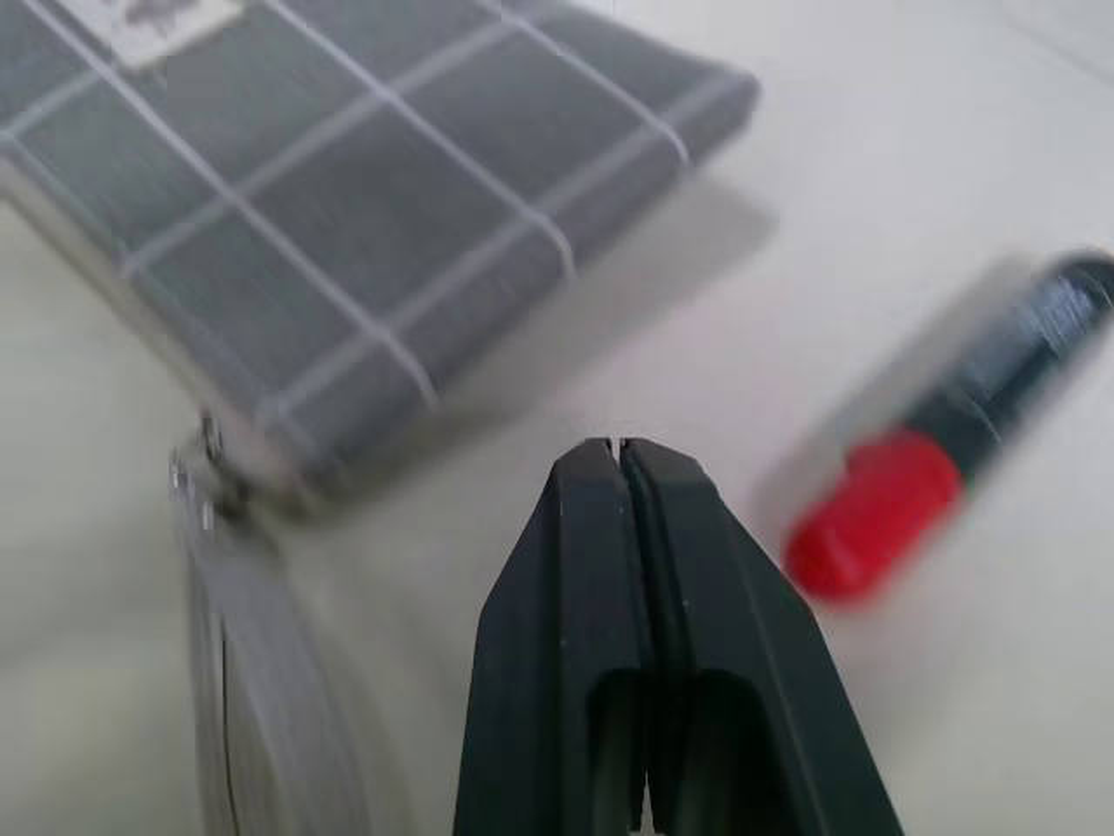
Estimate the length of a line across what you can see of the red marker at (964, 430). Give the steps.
True size ≈ 1.6 cm
Opposite edges: (928, 395), (991, 457)
Size in pixels = sqrt((991 - 928)^2 + (457 - 395)^2) = 88 px
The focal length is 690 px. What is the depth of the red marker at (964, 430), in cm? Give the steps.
Distance = focal length * true size / size in pixels = 690 * 1.6 / 88 = 12.5 cm
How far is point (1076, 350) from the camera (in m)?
0.146
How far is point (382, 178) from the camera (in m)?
0.125
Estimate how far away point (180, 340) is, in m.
0.106
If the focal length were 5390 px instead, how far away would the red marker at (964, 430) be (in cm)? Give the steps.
Distance = focal length * true size / size in pixels = 5390 * 1.6 / 88 = 98.0 cm
